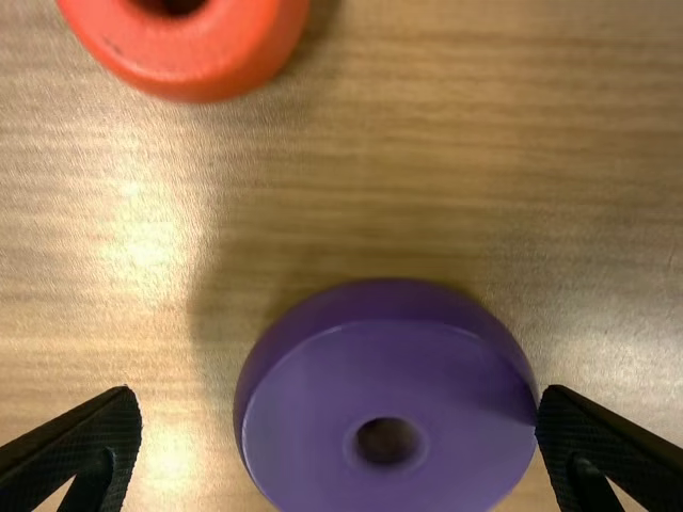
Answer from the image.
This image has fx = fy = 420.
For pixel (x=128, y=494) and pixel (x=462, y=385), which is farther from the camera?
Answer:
Pixel (x=128, y=494).
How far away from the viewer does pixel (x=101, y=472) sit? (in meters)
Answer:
Around 0.083 meters.
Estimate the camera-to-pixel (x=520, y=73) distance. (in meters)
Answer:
Around 0.087 meters.
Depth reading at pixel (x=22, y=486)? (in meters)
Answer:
I'd estimate 0.063 meters.
